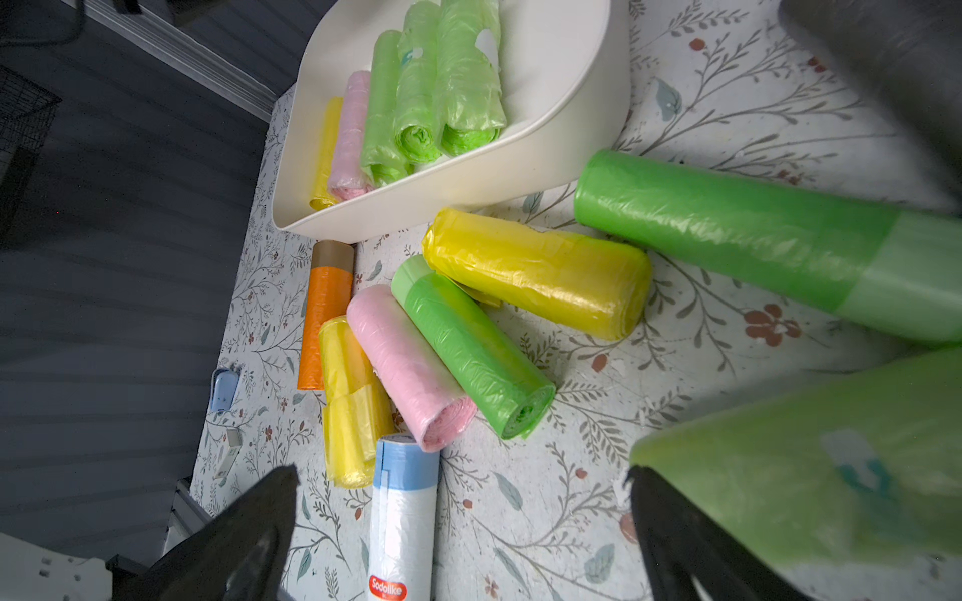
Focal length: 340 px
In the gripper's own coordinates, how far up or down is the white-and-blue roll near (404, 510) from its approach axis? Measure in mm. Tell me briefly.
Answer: Shift 134 mm down.
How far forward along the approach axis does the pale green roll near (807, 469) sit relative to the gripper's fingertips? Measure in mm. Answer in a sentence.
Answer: Only counting the approach direction, the pale green roll near (807, 469) is forward of the fingertip plane by 14 mm.
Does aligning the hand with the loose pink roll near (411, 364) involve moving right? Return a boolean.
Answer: False
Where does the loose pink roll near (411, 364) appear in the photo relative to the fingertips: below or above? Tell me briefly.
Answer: In the photo, the loose pink roll near (411, 364) is above the fingertips.
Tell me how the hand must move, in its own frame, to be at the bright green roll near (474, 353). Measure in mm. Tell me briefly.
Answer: Shift 4 mm right, 37 mm down and 110 mm forward.
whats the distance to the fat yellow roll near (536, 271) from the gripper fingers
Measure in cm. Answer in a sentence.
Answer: The gap from the gripper tips to the fat yellow roll near (536, 271) is around 12.2 cm.
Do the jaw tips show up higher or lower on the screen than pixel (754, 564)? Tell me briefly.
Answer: The jaw tips are higher in the picture.
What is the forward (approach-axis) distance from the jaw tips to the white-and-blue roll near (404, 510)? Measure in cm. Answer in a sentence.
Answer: The axial distance from the jaws to the white-and-blue roll near (404, 510) is 8.0 cm.
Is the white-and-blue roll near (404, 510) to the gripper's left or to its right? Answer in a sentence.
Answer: To grasp the white-and-blue roll near (404, 510), the jaws have to slide left.
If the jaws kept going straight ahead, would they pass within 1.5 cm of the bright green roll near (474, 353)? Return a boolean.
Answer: False
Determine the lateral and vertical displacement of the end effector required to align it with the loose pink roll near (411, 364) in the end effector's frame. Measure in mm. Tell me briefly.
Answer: Move 40 mm left and 59 mm down.
